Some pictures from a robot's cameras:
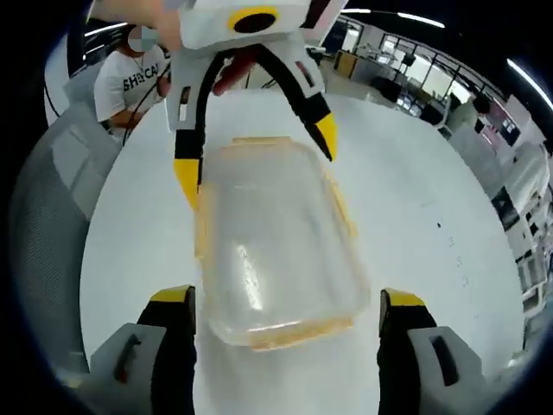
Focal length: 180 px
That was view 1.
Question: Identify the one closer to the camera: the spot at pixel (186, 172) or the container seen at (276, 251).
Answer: spot at pixel (186, 172)

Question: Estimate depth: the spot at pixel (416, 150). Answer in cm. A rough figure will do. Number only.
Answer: 41

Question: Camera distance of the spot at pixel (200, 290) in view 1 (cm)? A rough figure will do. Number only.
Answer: 16

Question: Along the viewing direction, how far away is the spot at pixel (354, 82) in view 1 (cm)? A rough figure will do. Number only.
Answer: 354

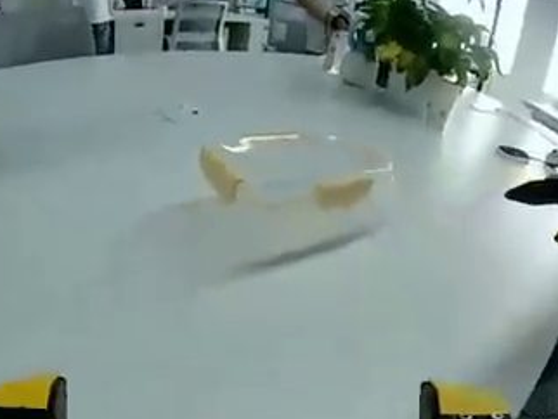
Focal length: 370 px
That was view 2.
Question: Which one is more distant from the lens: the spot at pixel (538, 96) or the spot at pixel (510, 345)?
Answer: spot at pixel (538, 96)

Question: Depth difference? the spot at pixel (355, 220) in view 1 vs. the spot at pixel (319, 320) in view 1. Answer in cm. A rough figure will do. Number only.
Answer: 8

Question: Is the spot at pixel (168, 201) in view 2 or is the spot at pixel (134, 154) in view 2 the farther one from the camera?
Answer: spot at pixel (134, 154) in view 2

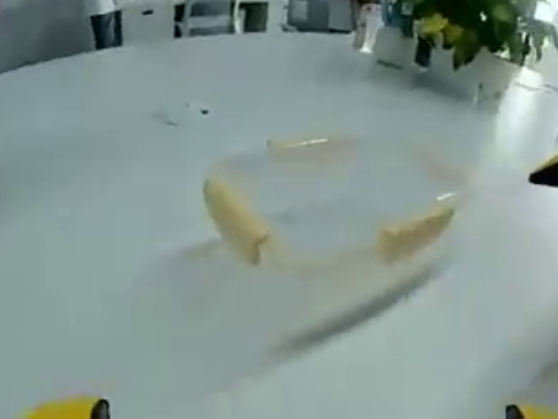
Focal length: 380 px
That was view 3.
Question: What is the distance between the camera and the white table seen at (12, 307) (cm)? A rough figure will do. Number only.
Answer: 22

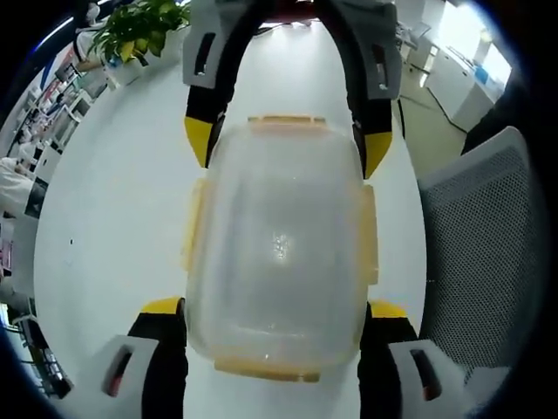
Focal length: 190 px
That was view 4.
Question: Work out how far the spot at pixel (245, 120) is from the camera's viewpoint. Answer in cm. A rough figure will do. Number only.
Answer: 24

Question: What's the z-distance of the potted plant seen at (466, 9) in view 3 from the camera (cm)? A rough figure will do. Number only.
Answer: 63

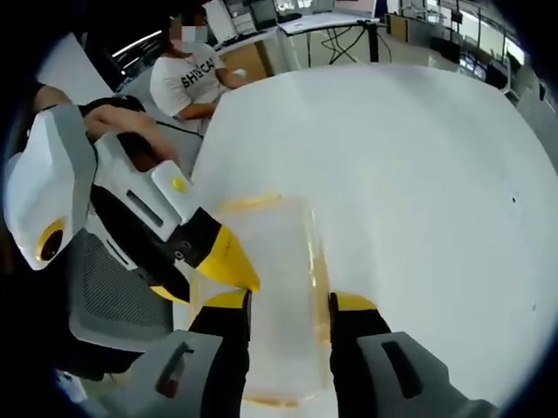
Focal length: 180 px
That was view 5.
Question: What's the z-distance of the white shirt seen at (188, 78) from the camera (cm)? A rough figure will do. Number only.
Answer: 53

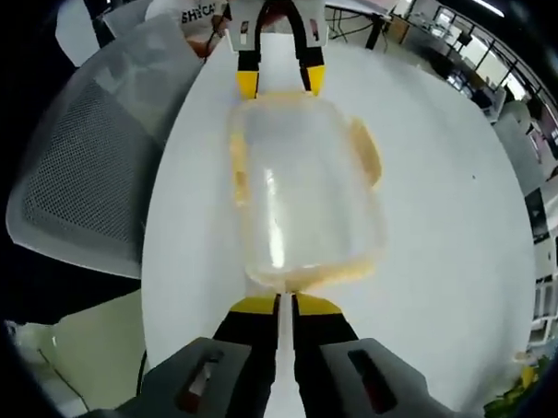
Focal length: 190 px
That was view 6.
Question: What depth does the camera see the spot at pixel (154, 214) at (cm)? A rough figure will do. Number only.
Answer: 20

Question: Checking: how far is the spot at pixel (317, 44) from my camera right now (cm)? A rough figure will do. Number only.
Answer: 15

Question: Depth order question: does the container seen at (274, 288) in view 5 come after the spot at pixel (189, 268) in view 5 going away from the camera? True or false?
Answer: False.

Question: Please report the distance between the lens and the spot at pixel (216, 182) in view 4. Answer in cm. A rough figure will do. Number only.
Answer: 15

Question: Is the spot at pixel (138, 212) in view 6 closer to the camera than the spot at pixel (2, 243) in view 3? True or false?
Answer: True.

